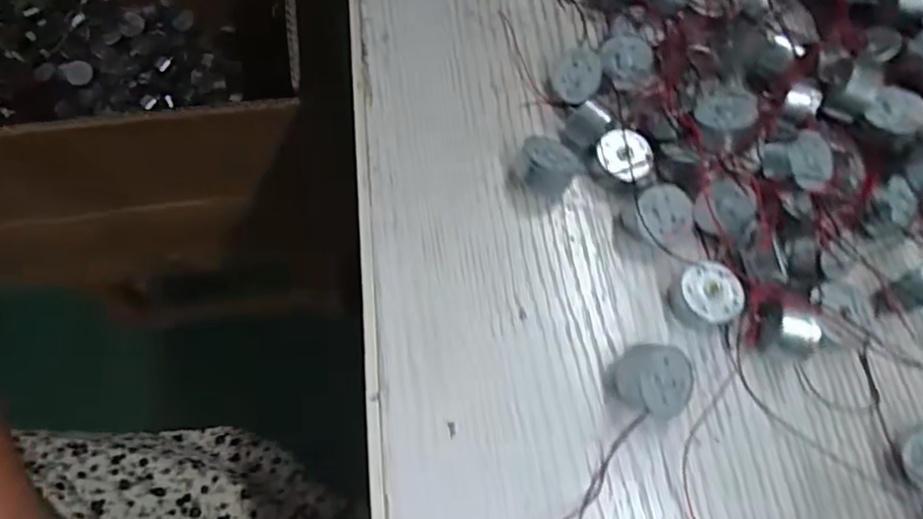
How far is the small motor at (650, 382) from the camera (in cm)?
23.2
